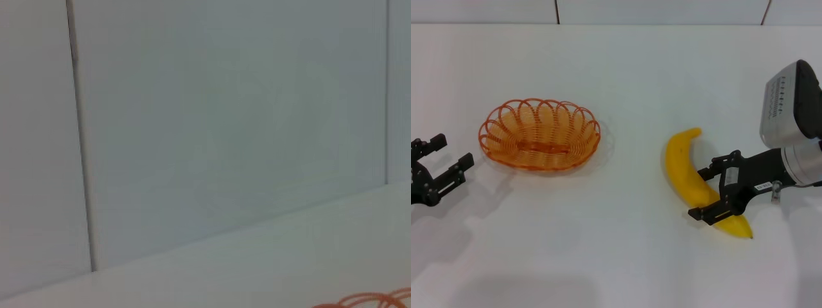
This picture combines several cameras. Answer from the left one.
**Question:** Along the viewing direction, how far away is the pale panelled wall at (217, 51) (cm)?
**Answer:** It's roughly 57.1 centimeters from the lens.

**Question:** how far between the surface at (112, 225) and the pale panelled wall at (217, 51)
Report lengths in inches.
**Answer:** approx 7.2 inches

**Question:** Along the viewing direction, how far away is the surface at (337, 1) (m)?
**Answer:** That's 0.650 meters.

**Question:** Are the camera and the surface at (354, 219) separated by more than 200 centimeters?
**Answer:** no

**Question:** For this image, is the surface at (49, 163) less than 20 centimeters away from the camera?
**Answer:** no

